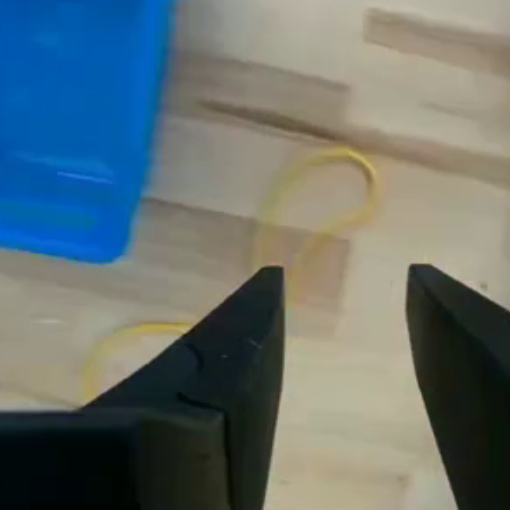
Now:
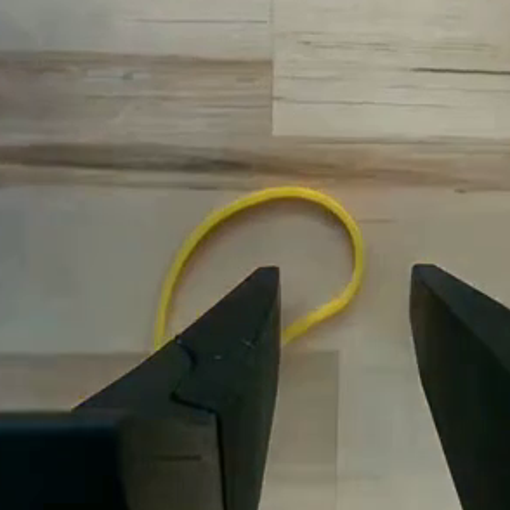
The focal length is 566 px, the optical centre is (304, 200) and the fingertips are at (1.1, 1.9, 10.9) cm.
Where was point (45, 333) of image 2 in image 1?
[212, 204]
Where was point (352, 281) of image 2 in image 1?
[368, 206]
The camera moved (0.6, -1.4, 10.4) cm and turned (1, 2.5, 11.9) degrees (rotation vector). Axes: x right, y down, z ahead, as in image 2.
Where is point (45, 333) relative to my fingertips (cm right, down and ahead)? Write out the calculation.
In image 1: (212, 204)
Lens distortion: small
With the camera's turn undone = (212, 204) rotated by (-1, -2.5, -11.9) degrees = (190, 236)
Parallax in x = 190 − 45 = 145 px
Pixels from centre = 190 − 304 = -114 px
Depth = (focal length × move right − pixels from centre × move ahead) / parallax = (566 × 0.6 − (-114) × 10.4) / 145 = (339.6 − (-1185.6)) / 145 = 1525.2 / 145 = 10.5 cm
Right of the camera = (x − centre x) × depth / focal length = (45 − 304) × 10.5 / 566 = -4.8 cm
Down from the camera = (y − centre y) × depth / focal length = (333 − 200) × 10.5 / 566 = 2.5 cm
From the fingertips = (right, down, depth) − fingertips = (-4.8, 2.5, 10.5) − (1.1, 1.9, 10.9) = (-5.9, 0.6, -0.4) cm
Between the fingers? no
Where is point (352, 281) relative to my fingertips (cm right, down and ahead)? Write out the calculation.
In image 1: (368, 206)
Lens distortion: small
With the camera's turn undone = (368, 206) rotated by (-1, -2.5, -11.9) degrees = (344, 205)
Parallax in y = 205 − 281 = -76 px
Pixels from centre = 205 − 200 = 5 px
Depth = (focal length × move down − pixels from centre × move ahead) / parallax = (566 × (-1.4) − 5 × 10.4) / (-76) = (-792.4 − 52) / (-76) = -844.4 / (-76) = 11.1 cm
Right of the camera = (x − centre x) × depth / focal length = (352 − 304) × 11.1 / 566 = 0.9 cm
Down from the camera = (y − centre y) × depth / focal length = (281 − 200) × 11.1 / 566 = 1.6 cm
From the fingertips = (right, down, depth) − fingertips = (0.9, 1.6, 11.1) − (1.1, 1.9, 10.9) = (-0.2, -0.3, 0.2) cm
Between the fingers? yes
